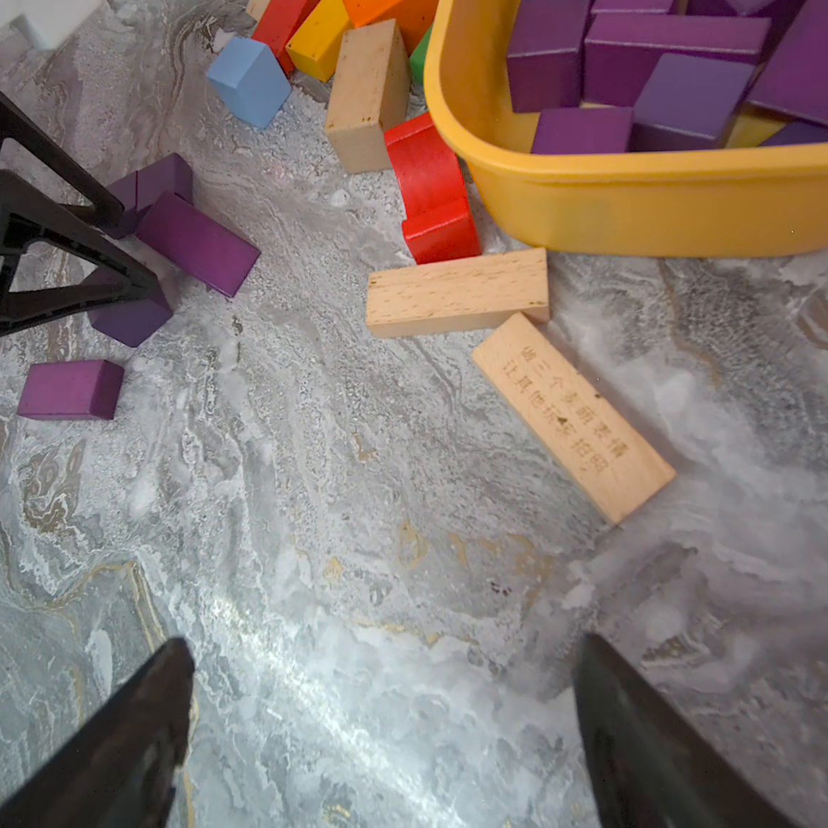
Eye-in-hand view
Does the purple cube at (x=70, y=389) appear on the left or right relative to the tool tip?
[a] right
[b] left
[b] left
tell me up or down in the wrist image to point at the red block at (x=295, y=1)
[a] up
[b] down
[a] up
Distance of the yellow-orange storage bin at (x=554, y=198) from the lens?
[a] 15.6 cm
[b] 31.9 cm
[a] 15.6 cm
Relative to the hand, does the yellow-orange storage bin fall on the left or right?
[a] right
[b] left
[a] right
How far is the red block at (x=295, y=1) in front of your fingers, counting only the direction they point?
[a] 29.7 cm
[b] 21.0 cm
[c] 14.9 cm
[a] 29.7 cm
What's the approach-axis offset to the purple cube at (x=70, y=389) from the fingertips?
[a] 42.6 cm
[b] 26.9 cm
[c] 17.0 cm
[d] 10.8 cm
[c] 17.0 cm
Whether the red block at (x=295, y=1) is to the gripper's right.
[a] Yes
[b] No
[b] No
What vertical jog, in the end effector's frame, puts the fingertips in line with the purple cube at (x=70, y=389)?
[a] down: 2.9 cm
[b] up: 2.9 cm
[a] down: 2.9 cm
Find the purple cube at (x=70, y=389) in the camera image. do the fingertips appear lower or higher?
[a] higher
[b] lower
[b] lower
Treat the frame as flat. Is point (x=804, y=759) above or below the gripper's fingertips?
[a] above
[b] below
[b] below
